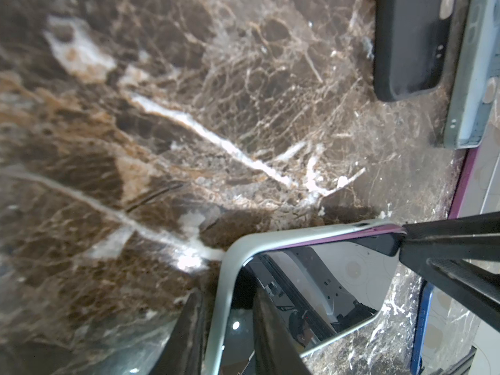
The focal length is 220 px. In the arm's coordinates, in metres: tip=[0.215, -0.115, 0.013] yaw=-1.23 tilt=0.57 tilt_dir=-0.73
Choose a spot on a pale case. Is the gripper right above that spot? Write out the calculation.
Pale case: pixel (222, 288)
Going straight down, the gripper lands at: (225, 306)
Error right in the image ≈ -0.002 m
Error up in the image ≈ 0.009 m
Image right, in the arm's axes = (cos(yaw), sin(yaw)) = (cos(-1.23), sin(-1.23)) = (0.334, -0.942)
Image up, in the arm's axes = (-sin(yaw), cos(yaw)) = (0.942, 0.334)
Move = error right * image right + error up * image up = -0.002 * (0.334, -0.942) + 0.009 * (0.942, 0.334) = (0.008, 0.005) m
Target = tip + move = (0.215, -0.115) + (0.008, 0.005) = (0.223, -0.110) m
Length of the move = sqrt(0.008^2 + 0.005^2) = 0.009 m
Lined up (within 0.02 m)? 0.009 < 0.02, so yes
